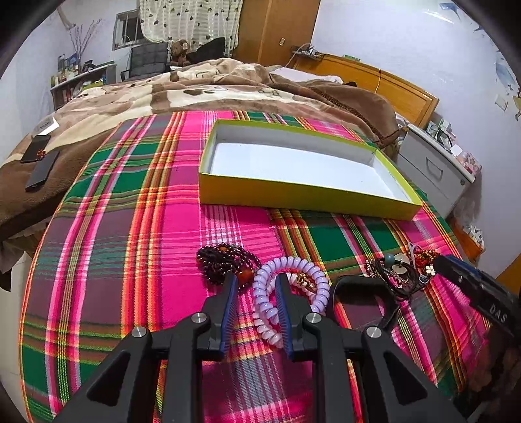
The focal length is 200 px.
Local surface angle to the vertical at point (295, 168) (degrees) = 89
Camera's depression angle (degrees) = 44
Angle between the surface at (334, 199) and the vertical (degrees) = 4
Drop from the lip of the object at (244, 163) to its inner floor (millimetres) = 31
